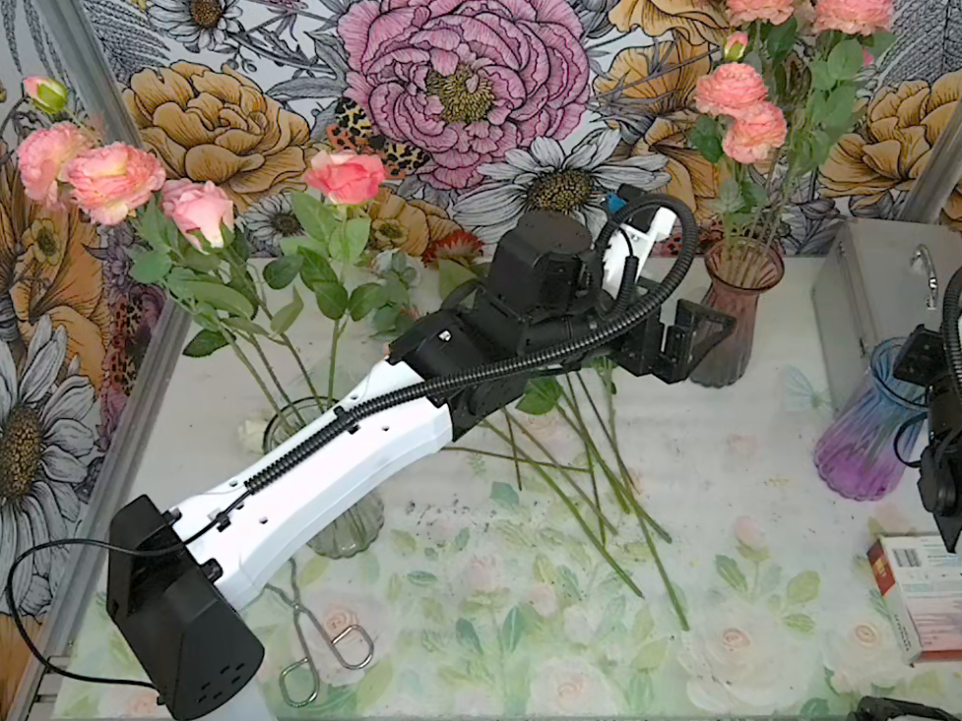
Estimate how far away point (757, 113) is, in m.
0.81
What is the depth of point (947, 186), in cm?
112.7
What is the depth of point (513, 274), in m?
0.53
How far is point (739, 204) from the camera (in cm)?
89.8
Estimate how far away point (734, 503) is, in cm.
96.5
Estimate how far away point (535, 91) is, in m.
1.04
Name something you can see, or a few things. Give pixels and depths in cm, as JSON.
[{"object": "dark pink glass vase", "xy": [739, 268], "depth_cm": 98.3}, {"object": "grey metal box", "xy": [874, 282], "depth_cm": 100.1}]
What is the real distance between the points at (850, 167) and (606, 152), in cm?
37.9
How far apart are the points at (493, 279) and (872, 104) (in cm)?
79.0
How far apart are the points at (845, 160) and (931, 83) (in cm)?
15.1
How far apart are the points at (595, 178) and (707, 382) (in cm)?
35.4
